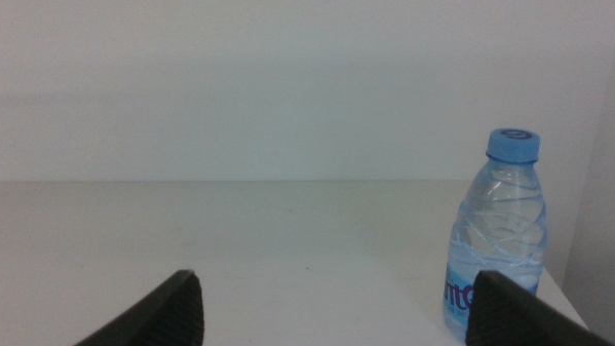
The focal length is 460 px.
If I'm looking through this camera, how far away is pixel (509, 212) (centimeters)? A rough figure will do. 31
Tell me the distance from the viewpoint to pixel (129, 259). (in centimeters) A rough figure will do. 48
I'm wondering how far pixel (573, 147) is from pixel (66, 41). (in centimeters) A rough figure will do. 68
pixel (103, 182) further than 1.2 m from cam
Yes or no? No.
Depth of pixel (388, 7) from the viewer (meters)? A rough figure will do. 0.56
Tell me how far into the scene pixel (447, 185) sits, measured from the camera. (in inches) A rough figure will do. 25
